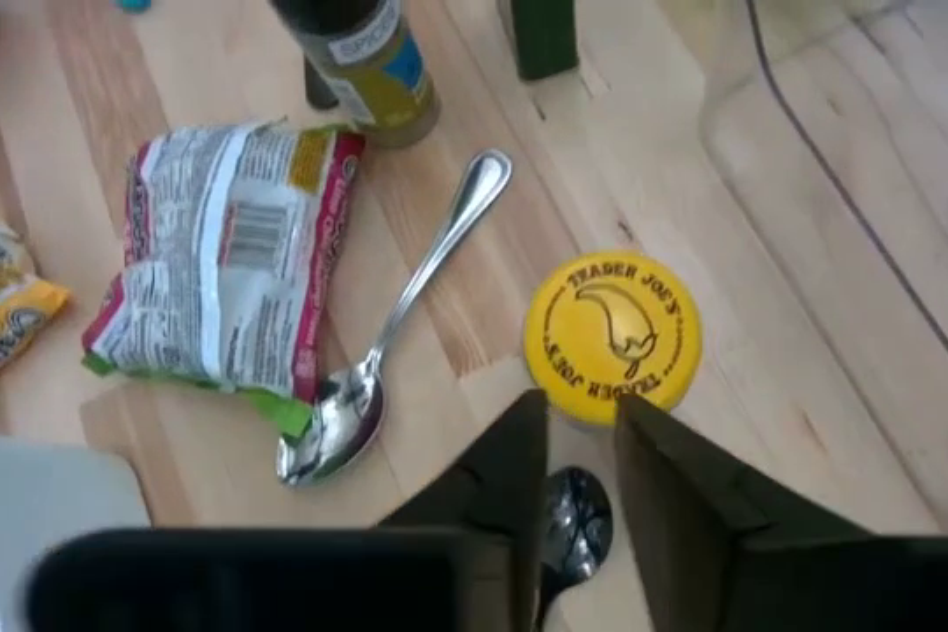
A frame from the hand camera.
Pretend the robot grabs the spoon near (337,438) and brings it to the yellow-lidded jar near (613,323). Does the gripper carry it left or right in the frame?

right

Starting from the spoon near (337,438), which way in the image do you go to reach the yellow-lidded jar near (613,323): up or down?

up

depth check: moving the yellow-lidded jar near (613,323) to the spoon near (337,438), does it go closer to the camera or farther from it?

farther

